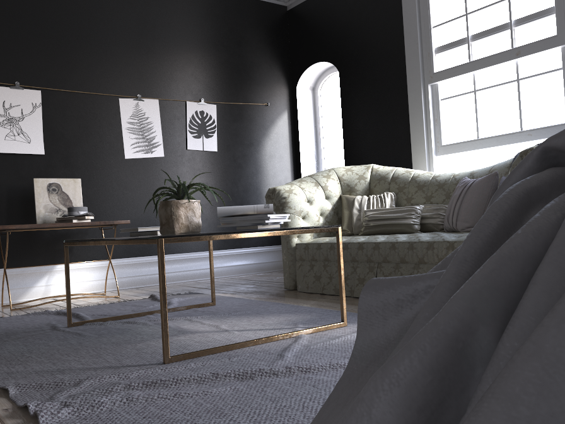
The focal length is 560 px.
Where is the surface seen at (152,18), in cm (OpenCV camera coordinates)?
(-148, -220, 632)

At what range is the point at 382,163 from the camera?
20.6 feet

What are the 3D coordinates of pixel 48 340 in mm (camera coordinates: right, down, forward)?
(-1330, 729, 3150)

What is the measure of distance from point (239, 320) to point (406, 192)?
2.33m

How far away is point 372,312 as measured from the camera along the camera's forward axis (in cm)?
71

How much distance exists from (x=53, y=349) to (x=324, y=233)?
9.29ft

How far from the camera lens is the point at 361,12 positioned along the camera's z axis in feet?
21.2

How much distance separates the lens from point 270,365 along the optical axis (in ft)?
7.54

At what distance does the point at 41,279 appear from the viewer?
5438 millimetres

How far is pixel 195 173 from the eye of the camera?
6.55 meters

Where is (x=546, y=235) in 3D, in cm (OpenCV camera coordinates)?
(25, 2, 54)

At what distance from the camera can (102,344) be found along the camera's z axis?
9.64ft

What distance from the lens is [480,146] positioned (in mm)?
5227

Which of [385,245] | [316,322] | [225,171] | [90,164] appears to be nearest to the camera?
[316,322]

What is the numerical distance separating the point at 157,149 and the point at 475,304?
6037mm

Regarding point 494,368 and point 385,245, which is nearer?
point 494,368

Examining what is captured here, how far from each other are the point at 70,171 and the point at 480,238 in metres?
5.61

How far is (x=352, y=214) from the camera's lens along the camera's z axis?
503cm

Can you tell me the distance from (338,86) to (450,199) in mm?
3251

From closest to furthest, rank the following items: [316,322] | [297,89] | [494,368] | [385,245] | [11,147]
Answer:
1. [494,368]
2. [316,322]
3. [385,245]
4. [11,147]
5. [297,89]

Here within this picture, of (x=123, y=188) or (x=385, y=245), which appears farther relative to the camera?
(x=123, y=188)

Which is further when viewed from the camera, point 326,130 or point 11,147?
point 326,130

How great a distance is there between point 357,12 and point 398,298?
20.8ft
